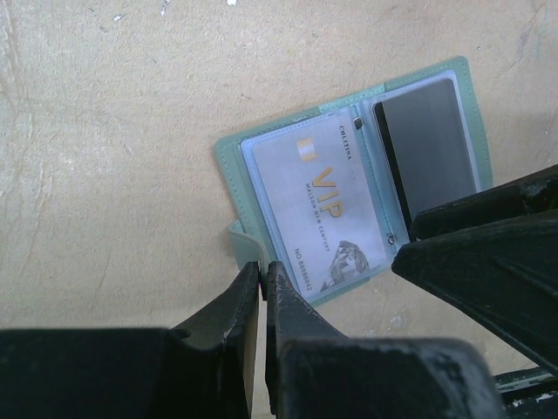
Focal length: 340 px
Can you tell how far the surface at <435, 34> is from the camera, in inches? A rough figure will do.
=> About 8 inches
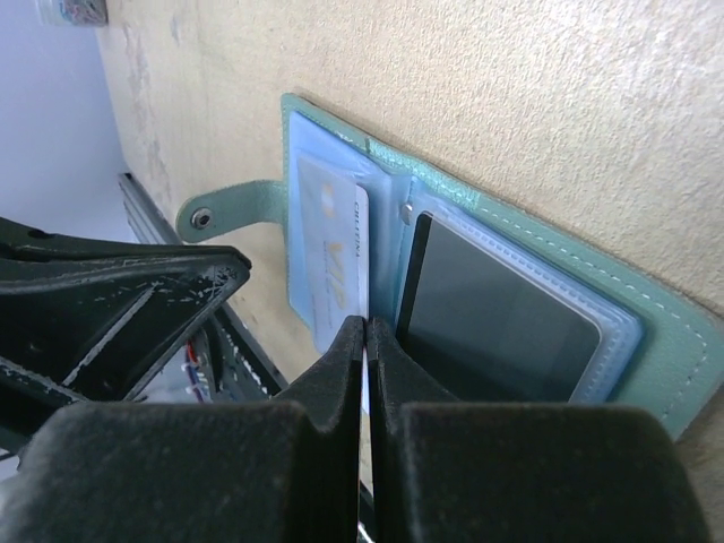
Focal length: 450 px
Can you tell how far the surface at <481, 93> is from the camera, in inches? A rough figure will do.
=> About 4 inches
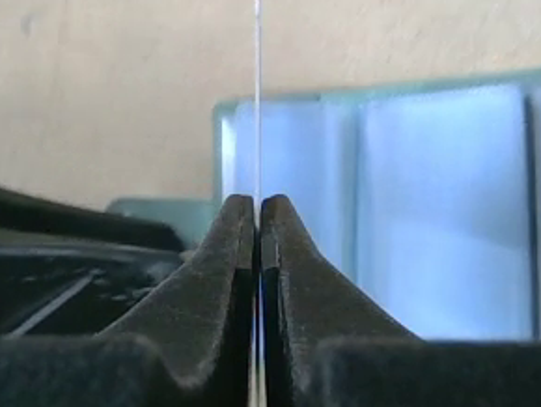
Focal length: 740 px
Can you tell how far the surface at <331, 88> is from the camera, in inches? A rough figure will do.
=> About 10 inches
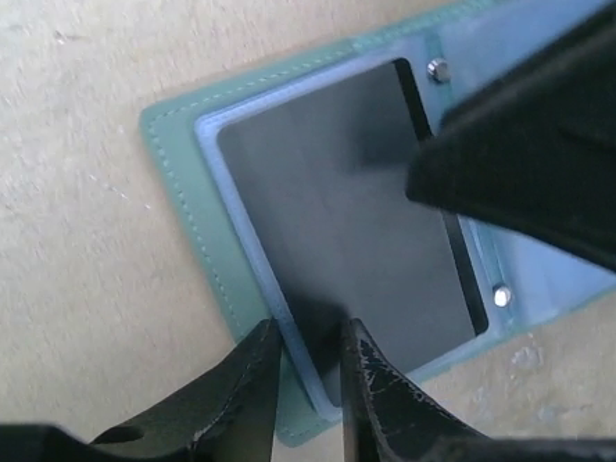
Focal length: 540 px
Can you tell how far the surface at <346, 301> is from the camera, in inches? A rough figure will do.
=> About 6 inches
